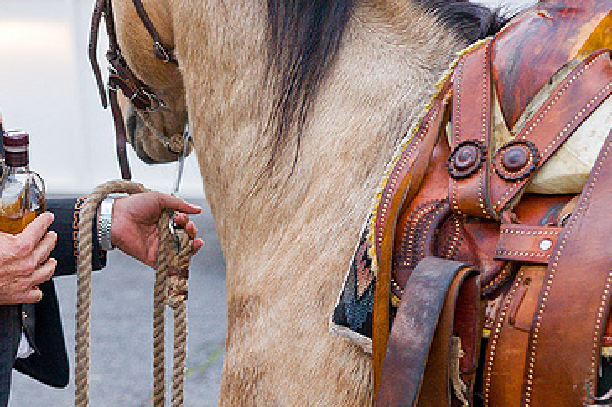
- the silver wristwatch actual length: 0.08 m.
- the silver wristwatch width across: 0.02 m.
